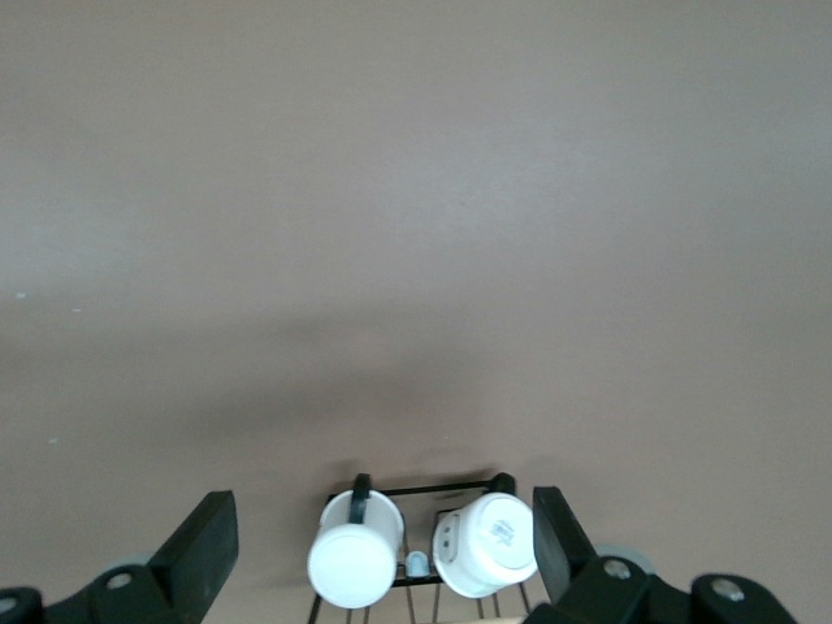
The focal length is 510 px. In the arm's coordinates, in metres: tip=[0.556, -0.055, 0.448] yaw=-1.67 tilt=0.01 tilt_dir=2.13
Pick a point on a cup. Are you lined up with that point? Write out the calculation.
Cup: at (484, 540)
Where the gripper would land: (411, 316)
Offset right in the picture ≈ 0.068 m
Offset up in the picture ≈ -0.188 m
Picture right, in the arm's axes = (cos(yaw), sin(yaw)) = (cos(-1.67), sin(-1.67)) = (-0.099, -0.995)
Picture up, in the arm's axes = (-sin(yaw), cos(yaw)) = (0.995, -0.099)
Move = offset right × picture right + offset up × picture up = 0.068 × (-0.099, -0.995) + (-0.188) × (0.995, -0.099) = (-0.194, -0.049) m
Target = tip + move = (0.556, -0.055) + (-0.194, -0.049) = (0.362, -0.104) m
Length of the move = √((-0.194)² + (-0.049)²) = 0.200 m
Lined up (within 0.02 m)? 0.200 ≥ 0.02, so no
